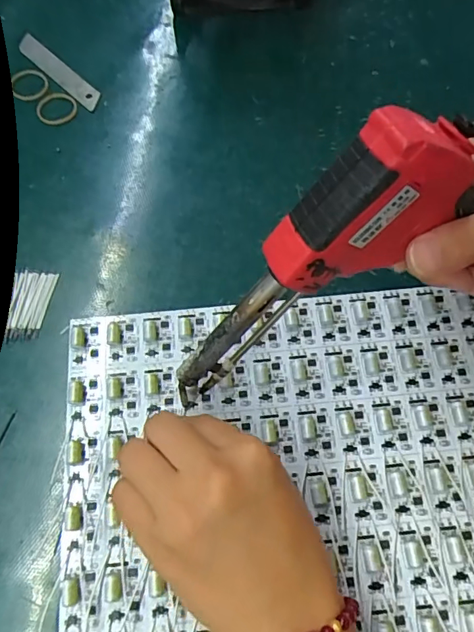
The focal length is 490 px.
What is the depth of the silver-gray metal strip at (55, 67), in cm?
39.5
